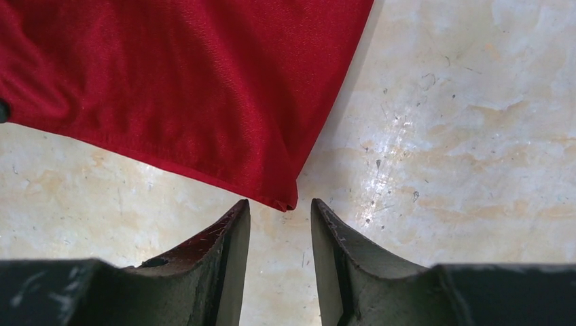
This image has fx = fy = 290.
1. Are the gripper fingertips closer than 200 millimetres to the cloth at pixel (193, 84)?
Yes
